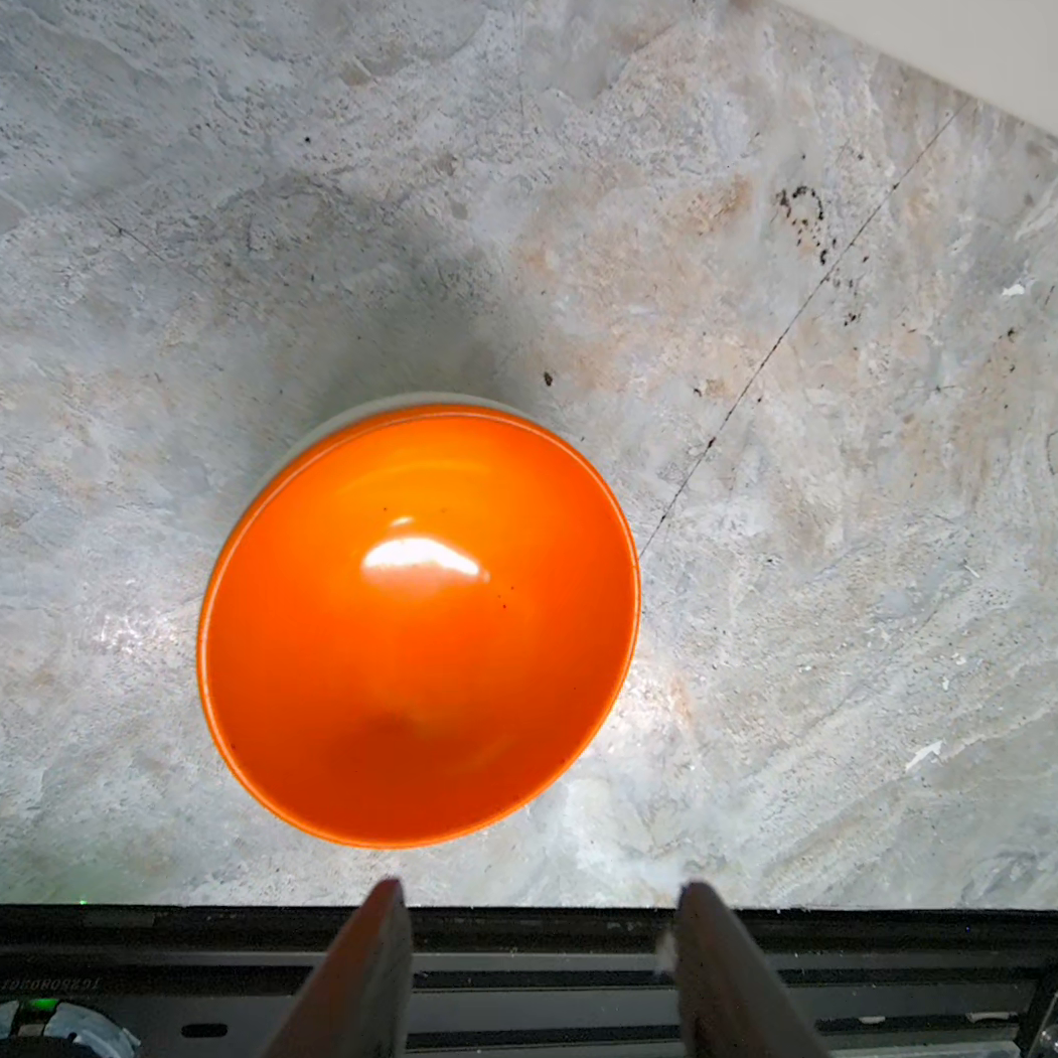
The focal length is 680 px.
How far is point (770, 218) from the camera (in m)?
0.249
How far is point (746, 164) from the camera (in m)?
0.241
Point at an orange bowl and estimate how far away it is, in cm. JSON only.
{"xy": [424, 597], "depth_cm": 19.3}
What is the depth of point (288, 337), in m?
0.216
